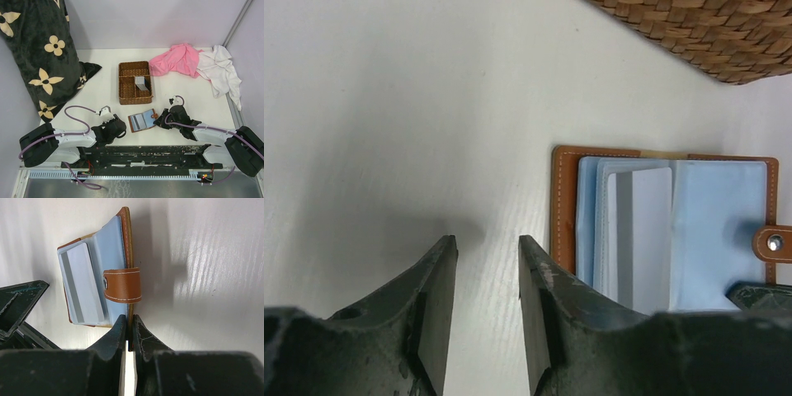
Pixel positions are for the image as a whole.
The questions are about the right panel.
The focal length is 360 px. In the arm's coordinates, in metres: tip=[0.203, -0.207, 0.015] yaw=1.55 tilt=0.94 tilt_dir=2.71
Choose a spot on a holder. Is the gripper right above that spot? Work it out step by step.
Holder: pixel (704, 231)
Going straight down, the gripper lands at: (476, 241)
Gap right in the image ≈ 0.143 m
Gap up in the image ≈ -0.005 m, after correcting for the viewing angle (in raw pixels, the point is above the landing spot)
Image right, in the arm's axes = (cos(yaw), sin(yaw)) = (cos(1.55), sin(1.55)) = (0.021, 1.000)
Image up, in the arm's axes = (-sin(yaw), cos(yaw)) = (-1.000, 0.021)
Move = gap right × image right + gap up × image up = 0.143 × (0.021, 1.000) + (-0.005) × (-1.000, 0.021) = (0.008, 0.143) m
New position = tip + move = (0.203, -0.207) + (0.008, 0.143) = (0.211, -0.064) m
Distance to move = √(0.008² + 0.143²) = 0.143 m
Lined up (within 0.02 m)? 0.143 ≥ 0.02, so no
